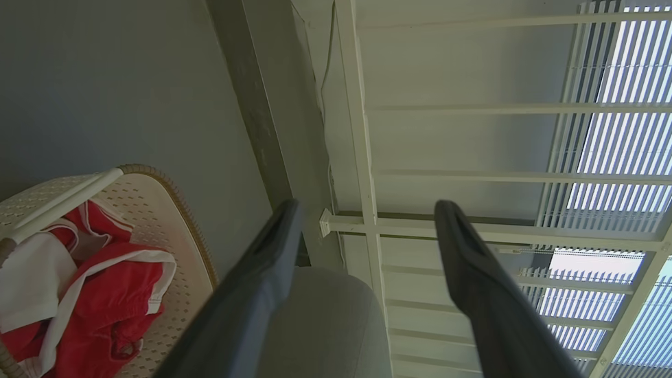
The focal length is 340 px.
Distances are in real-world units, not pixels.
[request] What's the spatial distance between the spot at pixel column 279, row 42 and the spot at pixel column 310, row 146?
[reply] 29.8 centimetres
[request] What's the spatial distance between the spot at pixel column 53, row 16 and the spot at pixel column 211, row 161?
[reply] 32.9 centimetres
[request] What's the spatial distance between the spot at pixel column 620, row 108 and the spot at pixel column 329, row 302?
[reply] 79.1 centimetres
[request] I'm trying to figure out how much farther back the spot at pixel column 211, row 161 is than the spot at pixel column 75, row 91. Any idea?
[reply] 25.2 centimetres
[request] checking depth order, the spot at pixel column 279, row 42 or the spot at pixel column 310, row 146 nearer the camera?
[reply] the spot at pixel column 279, row 42
[request] Find the distance between the spot at pixel column 53, row 16 and the camera.
[reply] 39.5 centimetres
[request] Give the depth of the spot at pixel column 329, row 302 relative to the camera.
[reply] 69.6 centimetres
[request] Distance of the spot at pixel column 620, row 108 from the lens?
[reply] 72.3 centimetres
